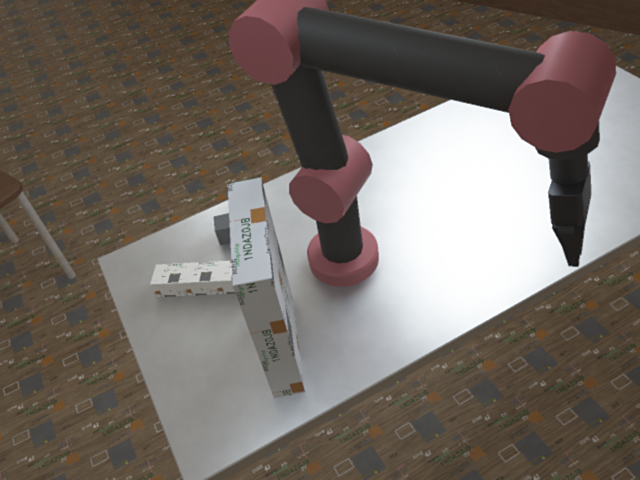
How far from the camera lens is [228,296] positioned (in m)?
1.122

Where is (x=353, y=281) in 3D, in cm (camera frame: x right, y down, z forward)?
(5.8, 7.2, 109.0)

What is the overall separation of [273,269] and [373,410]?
1152 mm

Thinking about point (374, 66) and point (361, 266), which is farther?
point (361, 266)

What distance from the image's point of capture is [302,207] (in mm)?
1001

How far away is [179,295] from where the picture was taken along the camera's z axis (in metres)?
1.135

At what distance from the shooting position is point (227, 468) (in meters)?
0.904

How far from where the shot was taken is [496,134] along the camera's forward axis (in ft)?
4.368

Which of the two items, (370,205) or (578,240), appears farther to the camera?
(370,205)

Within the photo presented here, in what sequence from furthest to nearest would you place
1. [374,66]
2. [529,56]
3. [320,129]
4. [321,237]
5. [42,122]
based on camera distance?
[42,122], [321,237], [320,129], [374,66], [529,56]

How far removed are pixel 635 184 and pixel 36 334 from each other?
195.0 cm

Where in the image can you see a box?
(192, 279)

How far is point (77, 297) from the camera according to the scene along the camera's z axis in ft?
7.577

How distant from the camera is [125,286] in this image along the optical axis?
1.171m

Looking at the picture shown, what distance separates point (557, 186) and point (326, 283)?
44.9 centimetres

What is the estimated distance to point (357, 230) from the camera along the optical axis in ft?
3.476

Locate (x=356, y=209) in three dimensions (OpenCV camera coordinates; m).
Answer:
(0.060, -0.050, 1.031)

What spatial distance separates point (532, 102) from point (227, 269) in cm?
61.1
